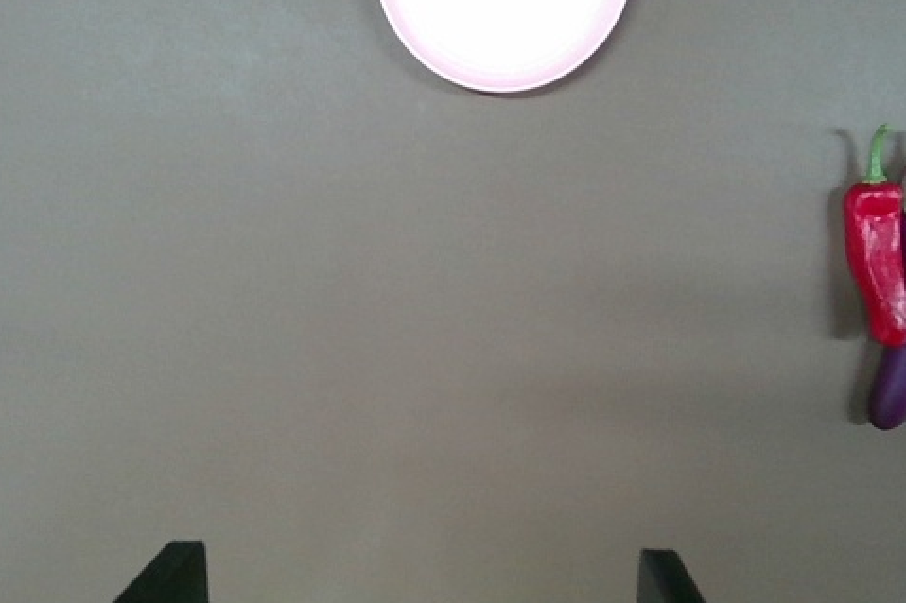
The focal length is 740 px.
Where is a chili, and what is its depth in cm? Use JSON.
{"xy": [872, 201], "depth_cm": 58.2}
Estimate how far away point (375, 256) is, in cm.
63.3
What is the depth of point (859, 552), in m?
0.684
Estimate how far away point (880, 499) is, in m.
0.673
